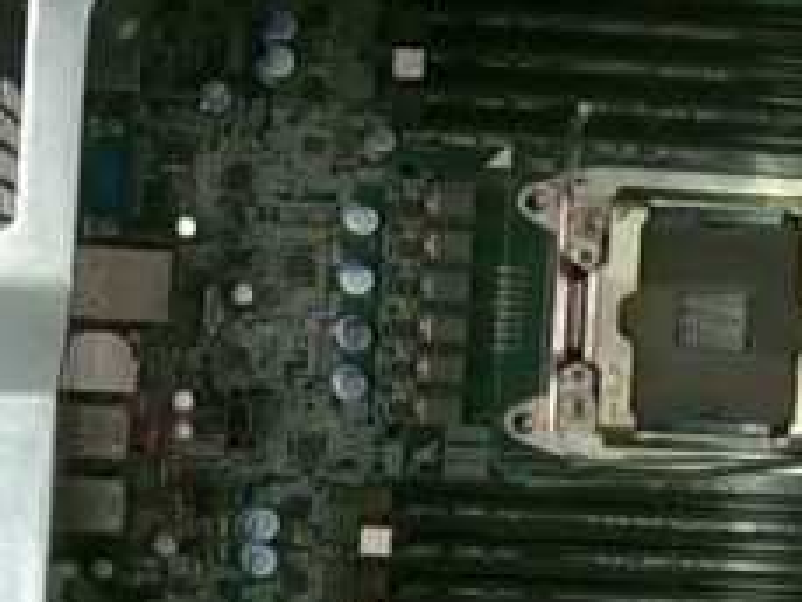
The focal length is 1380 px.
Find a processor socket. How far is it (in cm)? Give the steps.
Position in the image: (716, 316)
Opposite edges: (701, 468), (719, 178)
Apparent size = sqrt((719 - 701)^2 + (468 - 178)^2) = 291 px
True size ≈ 7.4 cm
Depth = focal length * true size / apparent size = 1380 * 7.4 / 291 = 35.1 cm
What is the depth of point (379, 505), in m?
0.334
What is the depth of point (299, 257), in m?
0.348
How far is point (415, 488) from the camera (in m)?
0.349
